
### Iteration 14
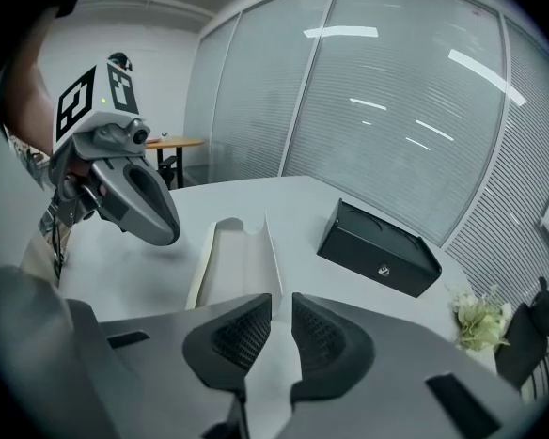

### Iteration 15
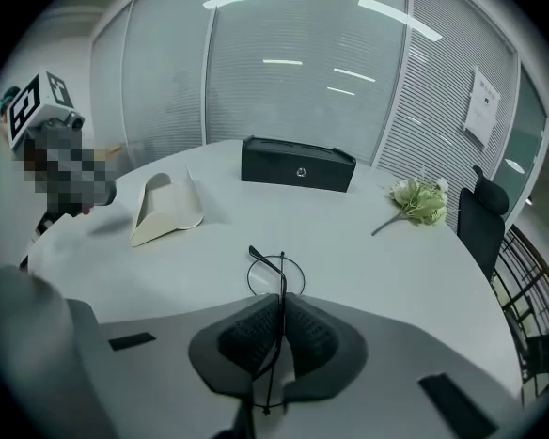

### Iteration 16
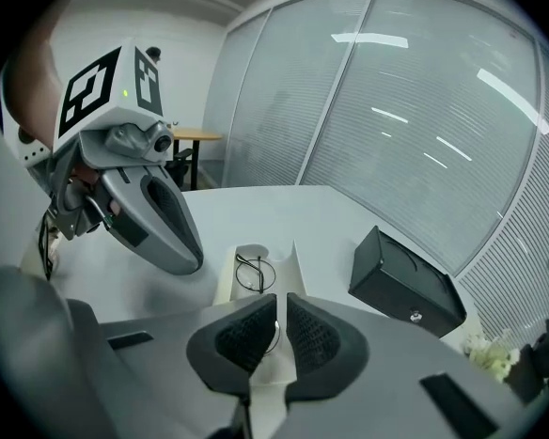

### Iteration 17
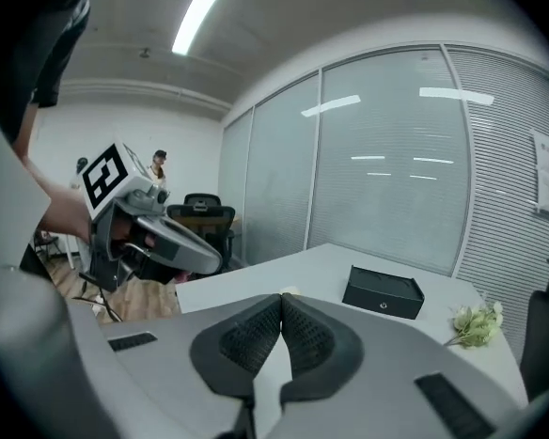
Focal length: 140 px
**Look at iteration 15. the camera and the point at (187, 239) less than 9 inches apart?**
yes

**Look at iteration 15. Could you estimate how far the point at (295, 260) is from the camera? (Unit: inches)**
6 inches

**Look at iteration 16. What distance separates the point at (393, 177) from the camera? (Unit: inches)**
23 inches

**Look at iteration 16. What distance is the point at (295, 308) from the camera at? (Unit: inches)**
4 inches

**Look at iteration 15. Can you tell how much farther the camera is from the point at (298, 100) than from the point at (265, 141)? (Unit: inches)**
12 inches

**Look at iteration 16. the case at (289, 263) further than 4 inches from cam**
yes

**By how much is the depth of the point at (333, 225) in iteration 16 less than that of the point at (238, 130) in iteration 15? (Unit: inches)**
17 inches

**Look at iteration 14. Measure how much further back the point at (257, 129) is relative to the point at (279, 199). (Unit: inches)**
25 inches

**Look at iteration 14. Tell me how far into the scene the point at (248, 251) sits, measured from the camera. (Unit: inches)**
9 inches

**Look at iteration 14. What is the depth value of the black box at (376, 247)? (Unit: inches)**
8 inches

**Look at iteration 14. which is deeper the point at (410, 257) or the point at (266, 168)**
the point at (266, 168)

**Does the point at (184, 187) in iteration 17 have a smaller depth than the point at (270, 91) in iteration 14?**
no

